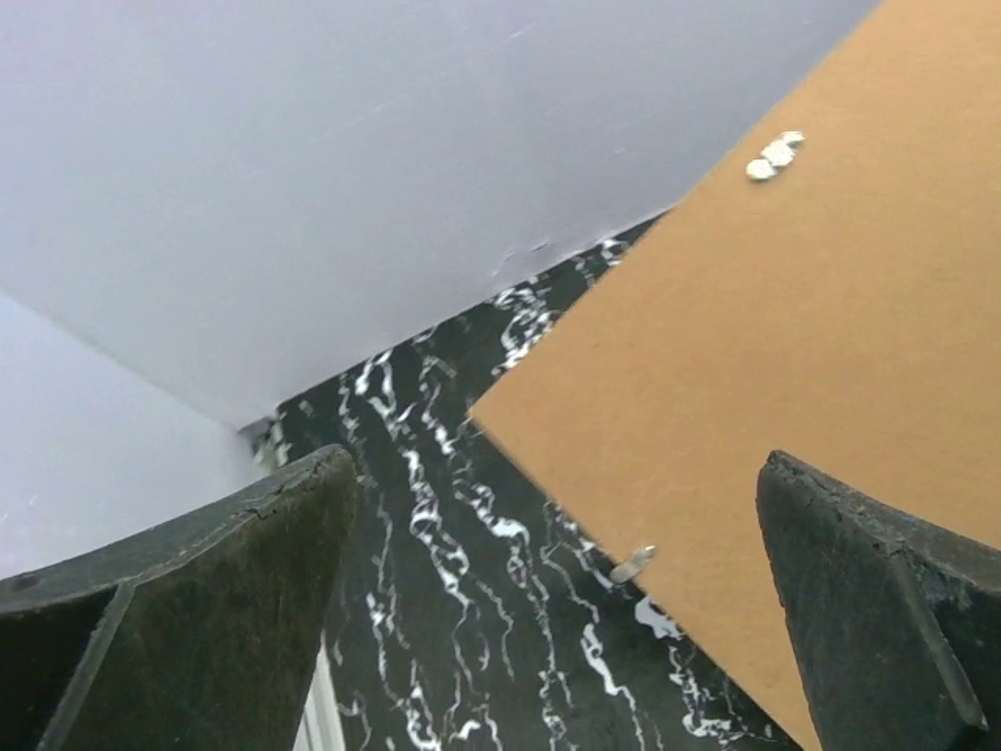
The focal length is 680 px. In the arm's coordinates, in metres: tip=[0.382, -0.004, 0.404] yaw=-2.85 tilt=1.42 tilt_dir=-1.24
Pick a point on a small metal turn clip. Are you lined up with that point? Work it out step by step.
Small metal turn clip: pixel (643, 554)
Where the gripper would land if it went straight down: (689, 682)
Error right in the image ≈ -0.002 m
Error up in the image ≈ 0.029 m
Image right, in the arm's axes = (cos(yaw), sin(yaw)) = (cos(-2.85), sin(-2.85)) = (-0.958, -0.287)
Image up, in the arm's axes = (-sin(yaw), cos(yaw)) = (0.287, -0.958)
Move = error right · image right + error up · image up = -0.002 · (-0.958, -0.287) + 0.029 · (0.287, -0.958) = (0.010, -0.027) m
Target = tip + move = (0.382, -0.004) + (0.010, -0.027) = (0.392, -0.031) m
Distance to move = √(0.010² + (-0.027)²) = 0.029 m
Lined up (within 0.02 m)? 0.029 ≥ 0.02, so no
